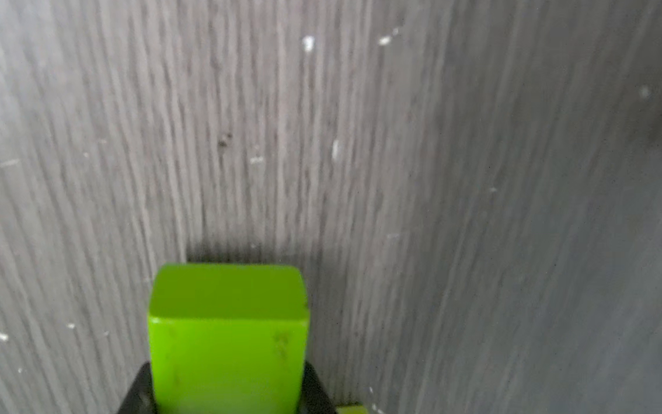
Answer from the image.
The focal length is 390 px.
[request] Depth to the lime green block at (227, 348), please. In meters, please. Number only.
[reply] 0.07
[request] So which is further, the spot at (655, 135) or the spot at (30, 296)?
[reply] spot at (655, 135)
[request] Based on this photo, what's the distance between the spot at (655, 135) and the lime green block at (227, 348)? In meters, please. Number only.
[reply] 0.10
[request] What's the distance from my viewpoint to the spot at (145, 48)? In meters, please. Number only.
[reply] 0.06
